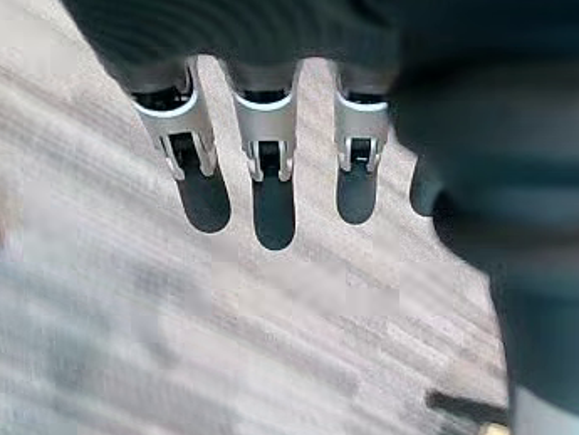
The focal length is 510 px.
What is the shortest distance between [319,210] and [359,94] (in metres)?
0.470

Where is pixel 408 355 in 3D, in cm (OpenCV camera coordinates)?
(15.5, 17.7, 62.9)

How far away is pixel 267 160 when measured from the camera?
0.159 meters

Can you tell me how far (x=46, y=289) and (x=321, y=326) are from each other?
298 millimetres

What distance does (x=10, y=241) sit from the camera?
495 mm

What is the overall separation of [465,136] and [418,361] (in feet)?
2.058

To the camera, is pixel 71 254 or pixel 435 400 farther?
pixel 435 400

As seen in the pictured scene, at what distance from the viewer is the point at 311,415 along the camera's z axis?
571mm

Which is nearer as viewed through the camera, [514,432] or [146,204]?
[514,432]

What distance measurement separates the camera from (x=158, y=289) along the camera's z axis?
53.6 cm

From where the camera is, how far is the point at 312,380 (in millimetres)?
579

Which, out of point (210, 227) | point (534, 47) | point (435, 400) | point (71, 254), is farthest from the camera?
point (435, 400)

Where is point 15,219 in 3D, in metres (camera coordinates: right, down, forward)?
(-0.261, 0.004, 0.500)

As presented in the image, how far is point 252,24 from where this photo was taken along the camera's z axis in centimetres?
7.9

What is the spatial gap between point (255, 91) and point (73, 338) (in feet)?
1.479

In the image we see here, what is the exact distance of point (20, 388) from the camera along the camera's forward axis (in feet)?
1.560

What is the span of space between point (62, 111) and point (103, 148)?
4.9 cm

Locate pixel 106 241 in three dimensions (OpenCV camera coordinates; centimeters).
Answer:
(-18.6, 2.5, 52.6)

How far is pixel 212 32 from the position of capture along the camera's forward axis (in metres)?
0.083

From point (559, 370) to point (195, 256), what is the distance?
0.515m

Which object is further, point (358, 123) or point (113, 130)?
point (113, 130)

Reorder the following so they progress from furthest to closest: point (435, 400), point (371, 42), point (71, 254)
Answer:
point (435, 400) → point (71, 254) → point (371, 42)

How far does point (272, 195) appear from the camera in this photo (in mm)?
170
